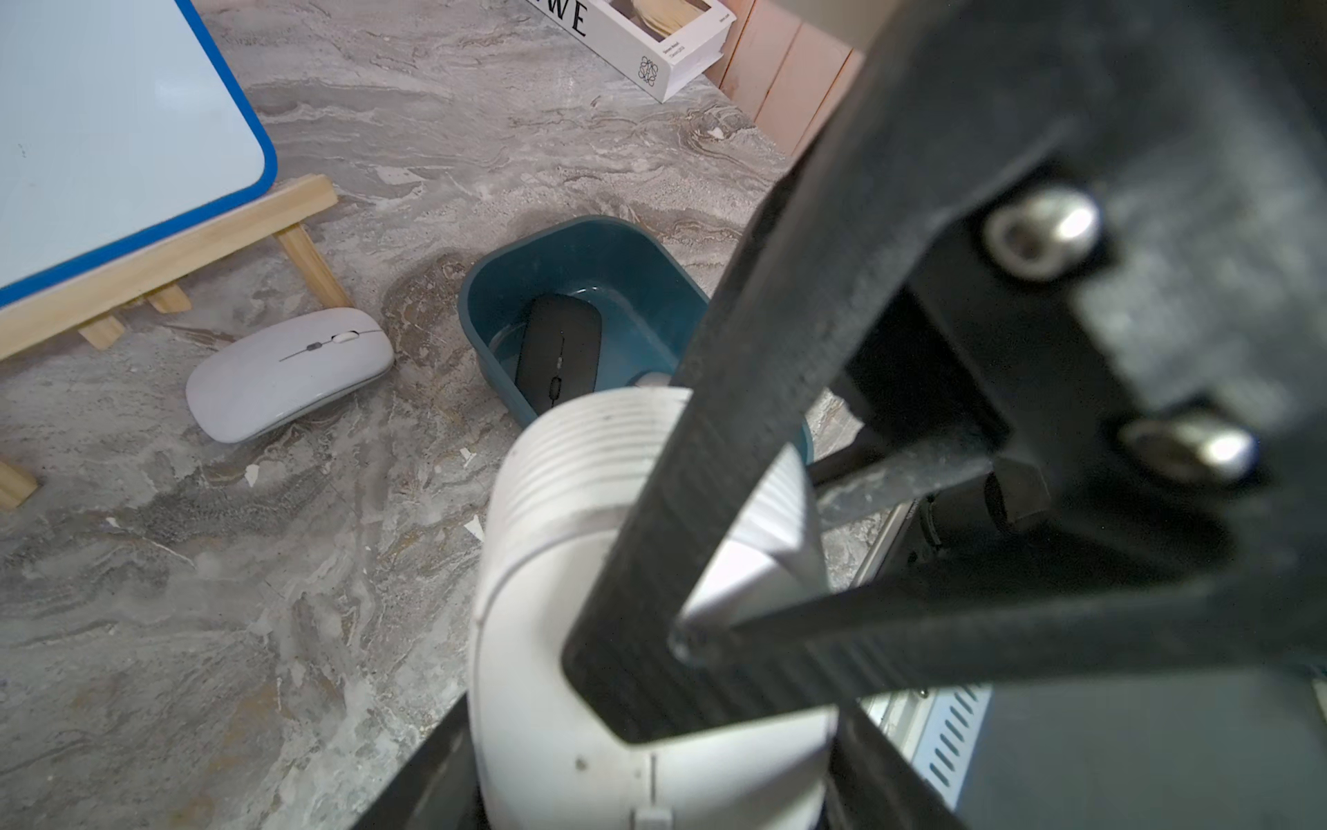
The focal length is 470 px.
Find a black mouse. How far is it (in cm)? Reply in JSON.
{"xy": [564, 326], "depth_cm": 34.9}
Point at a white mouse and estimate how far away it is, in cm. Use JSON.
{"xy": [306, 361], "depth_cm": 28.1}
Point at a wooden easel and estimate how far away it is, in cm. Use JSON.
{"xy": [311, 197], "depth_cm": 25.7}
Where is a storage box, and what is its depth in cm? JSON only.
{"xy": [656, 53], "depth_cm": 49.5}
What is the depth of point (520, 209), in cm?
40.8
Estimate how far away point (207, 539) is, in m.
0.254
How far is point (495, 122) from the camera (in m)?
0.439
